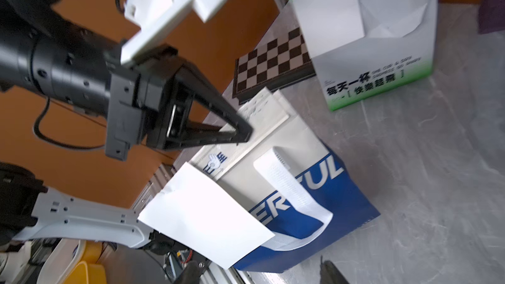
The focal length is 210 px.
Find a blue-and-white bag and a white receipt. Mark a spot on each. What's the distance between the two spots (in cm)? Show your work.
Blue-and-white bag: at (308, 197), depth: about 23.8 cm
White receipt: at (206, 217), depth: about 24.6 cm
Gap across the image: about 11.8 cm
Depth gap = 24.6 - 23.8 = 0.8 cm
Distance = sqrt(gap across the image^2 + depth gap^2) = sqrt(11.8^2 + 0.8^2) = 11.8 cm
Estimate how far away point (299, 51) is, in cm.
57.9
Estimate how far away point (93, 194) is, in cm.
67.8
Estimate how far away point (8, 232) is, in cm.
29.0
